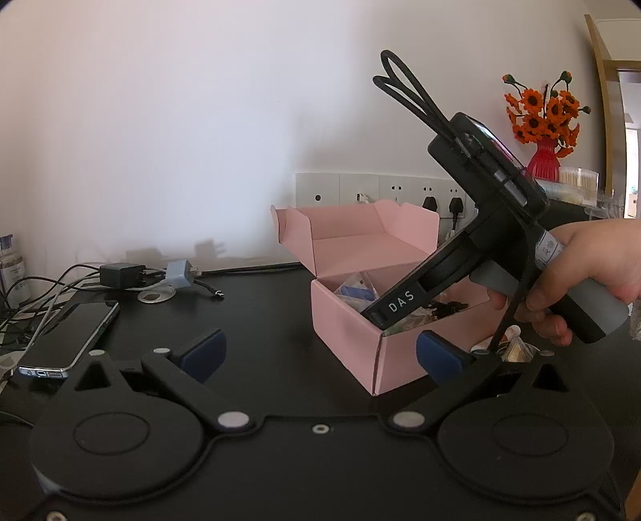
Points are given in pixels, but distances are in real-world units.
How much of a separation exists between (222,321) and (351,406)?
0.185 m

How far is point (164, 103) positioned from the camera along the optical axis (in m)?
0.403

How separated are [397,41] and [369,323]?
2.021ft

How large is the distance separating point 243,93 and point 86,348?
45.0 cm

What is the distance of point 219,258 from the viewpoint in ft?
1.673

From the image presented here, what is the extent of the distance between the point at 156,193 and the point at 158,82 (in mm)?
198

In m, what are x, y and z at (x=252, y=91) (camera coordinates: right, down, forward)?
(-0.120, -0.294, 0.451)

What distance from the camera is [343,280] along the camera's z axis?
0.308m

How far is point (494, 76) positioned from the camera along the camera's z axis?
2.005 ft

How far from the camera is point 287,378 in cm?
23.6

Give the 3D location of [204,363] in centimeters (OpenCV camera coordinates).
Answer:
(-4.5, 3.9, 10.4)

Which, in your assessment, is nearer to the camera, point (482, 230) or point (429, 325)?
point (482, 230)

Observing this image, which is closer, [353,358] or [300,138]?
[353,358]

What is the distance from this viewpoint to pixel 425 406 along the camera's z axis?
6.2 cm

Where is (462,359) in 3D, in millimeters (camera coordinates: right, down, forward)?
(48, 34, 90)

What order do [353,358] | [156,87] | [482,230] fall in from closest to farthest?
[482,230], [353,358], [156,87]

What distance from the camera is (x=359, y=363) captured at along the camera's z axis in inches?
8.85

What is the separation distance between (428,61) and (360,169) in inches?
12.91

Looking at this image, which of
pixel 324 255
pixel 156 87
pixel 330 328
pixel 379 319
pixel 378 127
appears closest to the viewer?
pixel 379 319

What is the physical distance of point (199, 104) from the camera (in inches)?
16.81

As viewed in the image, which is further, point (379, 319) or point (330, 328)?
point (330, 328)

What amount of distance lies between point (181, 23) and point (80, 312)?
50.0 centimetres

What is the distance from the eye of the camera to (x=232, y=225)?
504mm
